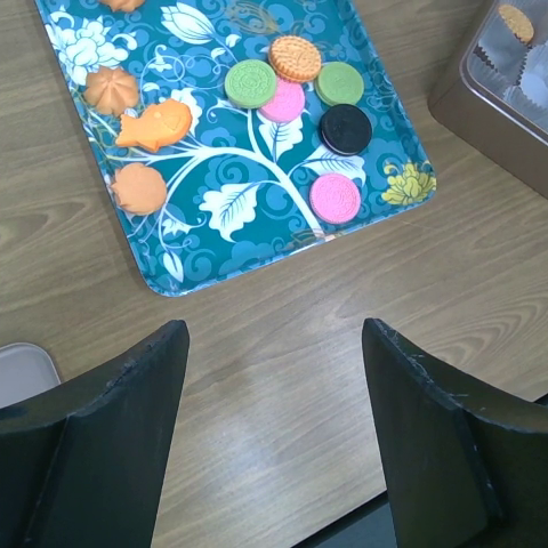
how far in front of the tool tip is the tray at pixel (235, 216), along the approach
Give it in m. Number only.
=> 0.184
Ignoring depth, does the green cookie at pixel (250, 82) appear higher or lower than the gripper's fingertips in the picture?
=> higher
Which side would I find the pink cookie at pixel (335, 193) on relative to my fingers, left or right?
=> right
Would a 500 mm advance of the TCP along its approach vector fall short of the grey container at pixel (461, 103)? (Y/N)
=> N
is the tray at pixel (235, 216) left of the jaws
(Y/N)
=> Y
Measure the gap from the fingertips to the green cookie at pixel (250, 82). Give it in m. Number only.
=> 0.287
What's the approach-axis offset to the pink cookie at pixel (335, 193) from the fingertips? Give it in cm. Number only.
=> 21.2
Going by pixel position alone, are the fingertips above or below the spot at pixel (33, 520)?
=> above
